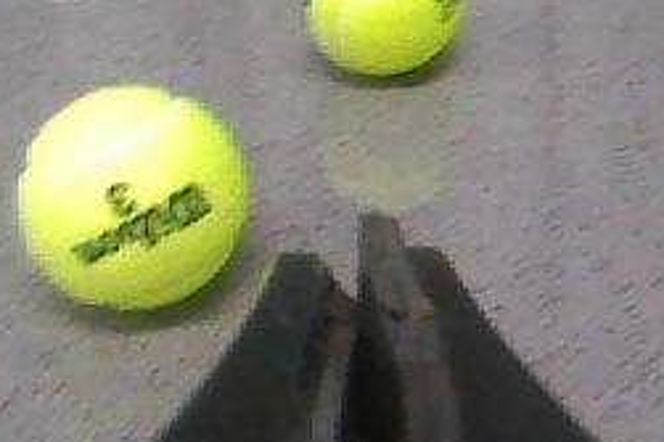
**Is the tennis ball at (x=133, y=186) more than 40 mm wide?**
yes

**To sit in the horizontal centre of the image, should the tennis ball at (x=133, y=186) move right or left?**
right

